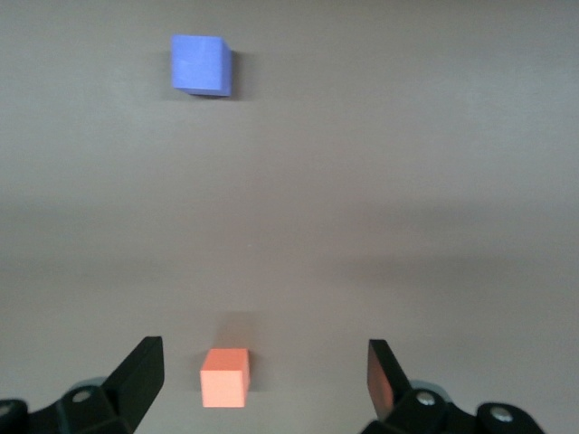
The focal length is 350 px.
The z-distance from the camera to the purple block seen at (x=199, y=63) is 41 cm.
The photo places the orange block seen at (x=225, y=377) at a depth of 52 cm.
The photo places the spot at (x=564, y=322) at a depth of 55 cm.
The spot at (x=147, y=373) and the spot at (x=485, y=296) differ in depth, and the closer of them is the spot at (x=147, y=373).
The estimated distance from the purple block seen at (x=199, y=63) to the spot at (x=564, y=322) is 66 cm.
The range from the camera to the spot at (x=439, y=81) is 47 cm.
